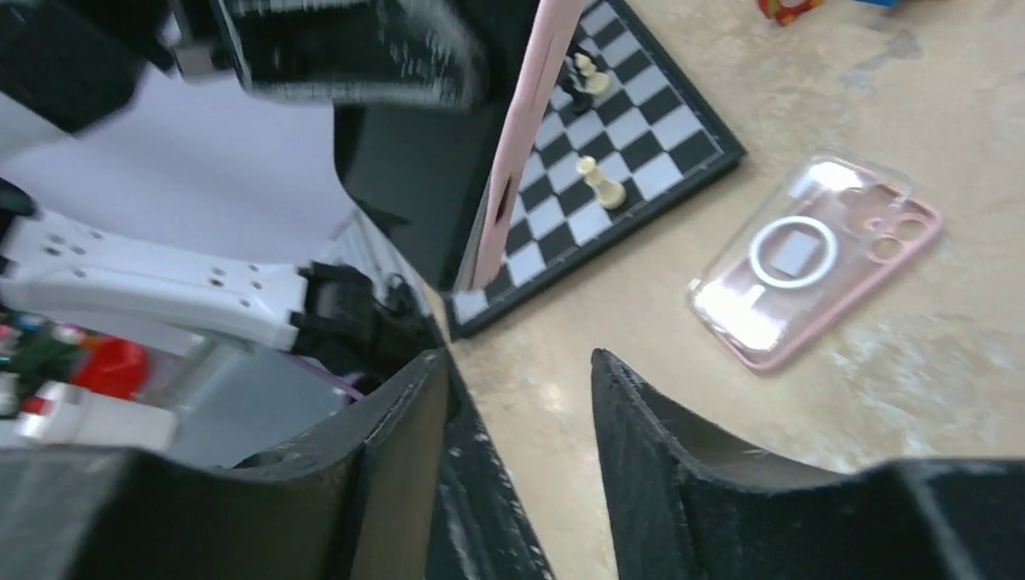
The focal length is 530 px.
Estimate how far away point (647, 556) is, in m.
0.08
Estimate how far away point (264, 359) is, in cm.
75.2
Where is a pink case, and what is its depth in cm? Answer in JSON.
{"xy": [770, 305], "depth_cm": 36.6}
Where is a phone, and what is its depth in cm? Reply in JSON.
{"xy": [428, 162], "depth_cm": 14.7}
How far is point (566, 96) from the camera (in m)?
0.57
